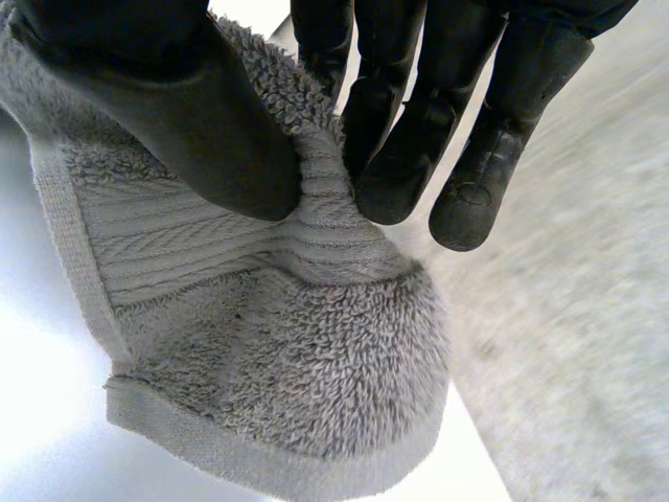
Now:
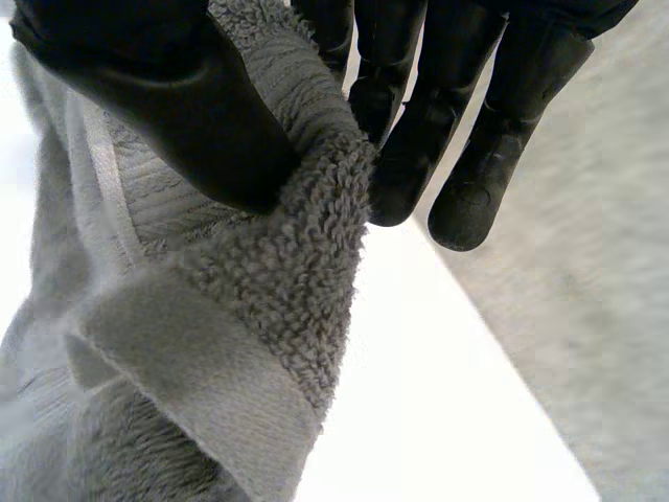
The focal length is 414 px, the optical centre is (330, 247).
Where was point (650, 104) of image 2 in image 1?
out of view
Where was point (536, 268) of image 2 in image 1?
[552, 383]
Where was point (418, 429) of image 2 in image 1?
out of view
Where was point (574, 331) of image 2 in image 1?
[595, 472]
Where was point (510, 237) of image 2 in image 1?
[522, 341]
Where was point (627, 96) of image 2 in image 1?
out of view
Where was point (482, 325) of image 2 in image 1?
[477, 445]
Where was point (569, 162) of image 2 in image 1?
[601, 263]
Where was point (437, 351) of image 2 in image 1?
[428, 483]
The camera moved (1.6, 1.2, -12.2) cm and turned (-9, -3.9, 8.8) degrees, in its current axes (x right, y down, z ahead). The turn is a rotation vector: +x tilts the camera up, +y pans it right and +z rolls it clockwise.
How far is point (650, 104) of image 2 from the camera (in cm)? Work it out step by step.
In image 1: out of view, so can't triangulate
Depth ≈ 53.5 cm
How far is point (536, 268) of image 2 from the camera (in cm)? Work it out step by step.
In image 1: (552, 383)
Lens distortion: small
Corrected for the turn = (552, 383) rotated by (9, 3.9, -8.8) degrees = (595, 281)
Shift in x = 595 − 536 = 59 px
Pixels from centre = 595 − 330 = 265 px
Depth = (focal length × move right − pixels from centre × move ahead) / shift = (414 × 1.6 − 265 × (-12.2)) / 59 = (662.4 − (-3233)) / 59 = 3895.4 / 59 = 66.0 cm
